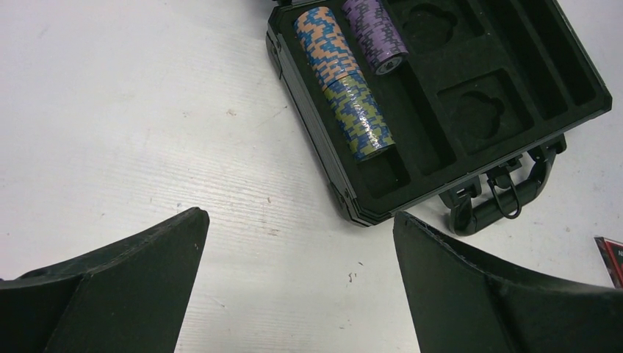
Does pixel [494, 87] lie farther from the camera than pixel [278, 48]? (yes/no) -> yes
is pixel [293, 242] further away than 0.2 metres from cam
(yes/no) -> yes
Which is nearest the camera out of pixel [593, 23] and pixel [37, 66]? Use a full sentence. -> Between pixel [593, 23] and pixel [37, 66], the one more in the foreground is pixel [37, 66].
How far does the camera sit from pixel [140, 40]? Use a full sentence. -> The depth of pixel [140, 40] is 0.300 metres.
Let me check the distance from pixel [593, 23] to pixel [140, 40]. Use a full sentence. -> The distance of pixel [593, 23] from pixel [140, 40] is about 0.591 metres.
What's the range from the camera to pixel [374, 29]? Use a full sentence. -> Looking through the camera, pixel [374, 29] is about 0.279 metres away.
Any idea how far pixel [37, 66] is from pixel [293, 242]? Use a full sentence. -> The 3D distance between pixel [37, 66] and pixel [293, 242] comes to 0.273 metres.
